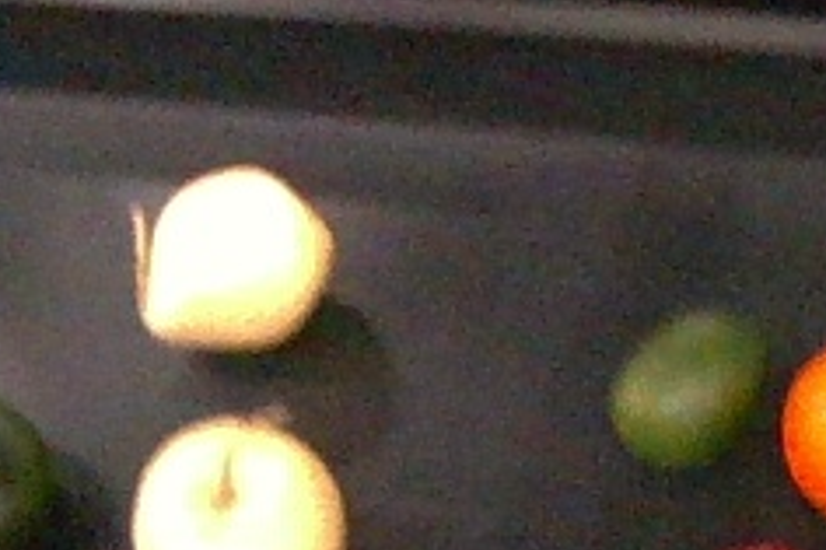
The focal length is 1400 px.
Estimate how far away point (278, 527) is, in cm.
53.8
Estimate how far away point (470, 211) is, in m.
0.719
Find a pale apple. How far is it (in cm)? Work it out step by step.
Location: (239, 513)
Opposite edges: (134, 516), (344, 516)
Apparent span = 344 − 134 = 210 px
Physical span ≈ 8.2 cm
Distance = focal length × physical span / apparent span = 1400 × 8.2 / 210 = 54.7 cm
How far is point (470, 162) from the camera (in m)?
0.741
